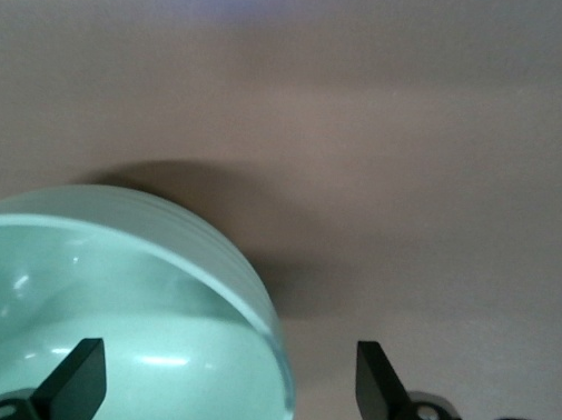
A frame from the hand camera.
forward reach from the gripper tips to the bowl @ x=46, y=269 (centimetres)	1.5
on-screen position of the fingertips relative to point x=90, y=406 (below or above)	above
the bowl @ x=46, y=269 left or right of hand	left
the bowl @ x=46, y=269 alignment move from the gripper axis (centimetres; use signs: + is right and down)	-7.7, -2.7
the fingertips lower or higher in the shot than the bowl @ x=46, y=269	lower
